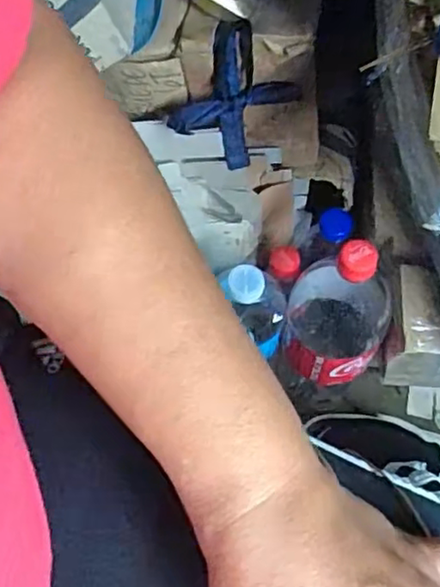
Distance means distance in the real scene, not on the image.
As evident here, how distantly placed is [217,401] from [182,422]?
0.014m

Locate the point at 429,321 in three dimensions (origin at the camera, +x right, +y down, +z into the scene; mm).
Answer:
(186, 25, 548)

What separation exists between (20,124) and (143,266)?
6.5 centimetres

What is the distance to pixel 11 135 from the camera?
8.70 inches

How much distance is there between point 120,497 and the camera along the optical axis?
0.261 meters

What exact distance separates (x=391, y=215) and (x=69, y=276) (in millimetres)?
437

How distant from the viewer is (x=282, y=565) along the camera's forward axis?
211 millimetres

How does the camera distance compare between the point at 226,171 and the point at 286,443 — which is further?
the point at 226,171

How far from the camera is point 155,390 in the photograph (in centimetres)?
22.5

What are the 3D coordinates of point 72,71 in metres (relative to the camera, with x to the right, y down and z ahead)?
(-0.055, -0.084, 0.237)

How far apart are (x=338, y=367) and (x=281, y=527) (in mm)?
374

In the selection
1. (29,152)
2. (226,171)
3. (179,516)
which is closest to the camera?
(29,152)

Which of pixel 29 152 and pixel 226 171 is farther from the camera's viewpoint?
pixel 226 171

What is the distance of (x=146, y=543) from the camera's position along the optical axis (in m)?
0.258

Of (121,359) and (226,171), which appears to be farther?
(226,171)

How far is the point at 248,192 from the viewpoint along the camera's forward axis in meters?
0.590

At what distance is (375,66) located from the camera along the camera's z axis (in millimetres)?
380

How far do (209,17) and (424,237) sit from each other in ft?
0.886

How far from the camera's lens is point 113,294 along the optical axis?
22.5cm

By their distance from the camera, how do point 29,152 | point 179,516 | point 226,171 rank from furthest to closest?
point 226,171, point 179,516, point 29,152

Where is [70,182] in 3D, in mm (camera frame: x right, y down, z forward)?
(-52, -39, 224)

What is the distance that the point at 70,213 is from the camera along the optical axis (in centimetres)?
22.2

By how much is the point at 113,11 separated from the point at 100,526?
0.367m
